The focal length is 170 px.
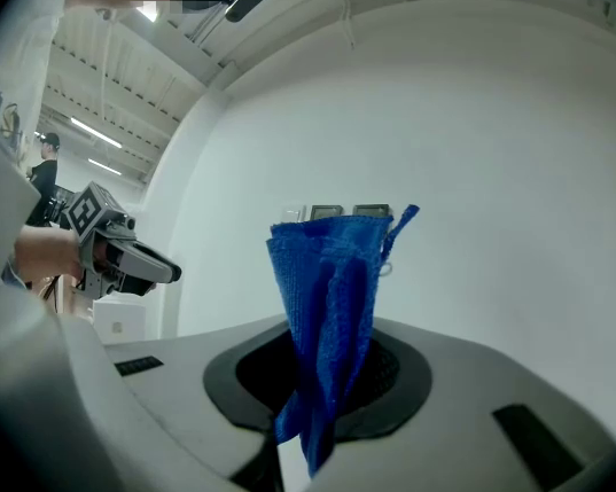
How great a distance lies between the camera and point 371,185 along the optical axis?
1.398 ft

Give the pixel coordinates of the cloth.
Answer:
(328, 281)

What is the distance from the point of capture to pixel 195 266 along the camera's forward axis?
0.93 metres

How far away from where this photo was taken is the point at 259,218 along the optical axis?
0.67 metres

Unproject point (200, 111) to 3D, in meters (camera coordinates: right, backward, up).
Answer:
(-1.078, -1.255, 1.238)

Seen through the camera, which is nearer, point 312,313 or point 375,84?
point 312,313

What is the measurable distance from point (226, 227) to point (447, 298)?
2.861ft

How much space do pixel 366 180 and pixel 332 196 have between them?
0.369ft

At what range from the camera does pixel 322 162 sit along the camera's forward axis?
1.800 ft

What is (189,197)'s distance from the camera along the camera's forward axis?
128.7 cm

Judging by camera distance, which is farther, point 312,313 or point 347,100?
point 347,100

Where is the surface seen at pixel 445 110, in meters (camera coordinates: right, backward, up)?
(0.389, -0.315, 0.384)

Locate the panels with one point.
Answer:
[372,210]

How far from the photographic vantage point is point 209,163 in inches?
47.39

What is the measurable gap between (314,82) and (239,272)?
1019mm

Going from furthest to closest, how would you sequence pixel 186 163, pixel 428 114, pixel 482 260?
pixel 186 163 → pixel 428 114 → pixel 482 260

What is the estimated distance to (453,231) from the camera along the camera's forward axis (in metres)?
0.28

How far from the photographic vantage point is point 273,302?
55.0 cm

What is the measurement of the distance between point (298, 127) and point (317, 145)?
0.594 feet
